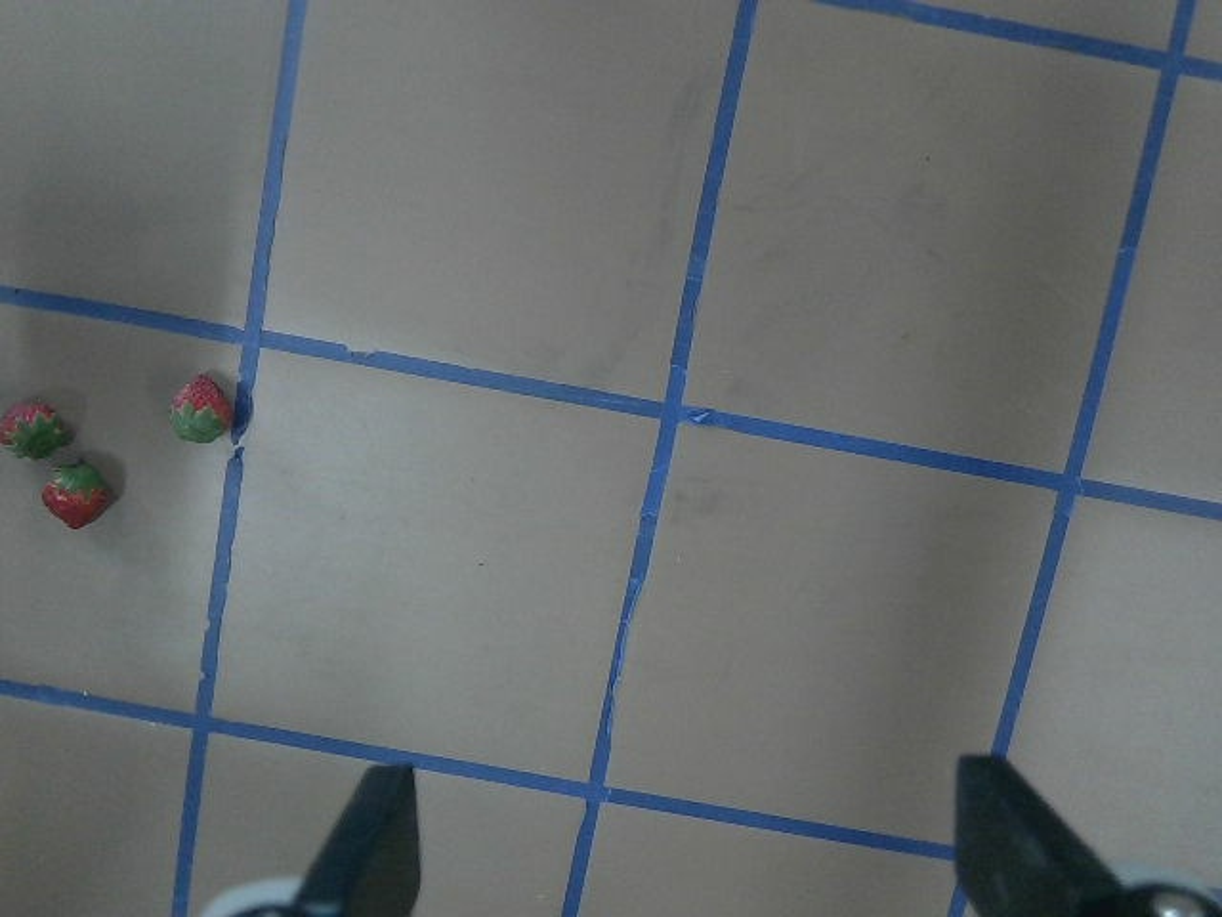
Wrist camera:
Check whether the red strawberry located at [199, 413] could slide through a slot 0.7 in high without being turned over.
nope

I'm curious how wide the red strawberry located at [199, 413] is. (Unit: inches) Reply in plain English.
The real width of the red strawberry located at [199, 413] is roughly 1.3 in.

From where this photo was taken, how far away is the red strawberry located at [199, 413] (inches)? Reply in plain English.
The distance from the camera to the red strawberry located at [199, 413] is 19.1 in.

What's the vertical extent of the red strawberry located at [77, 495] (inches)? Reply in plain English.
As it sits, the red strawberry located at [77, 495] is 1.1 in tall.

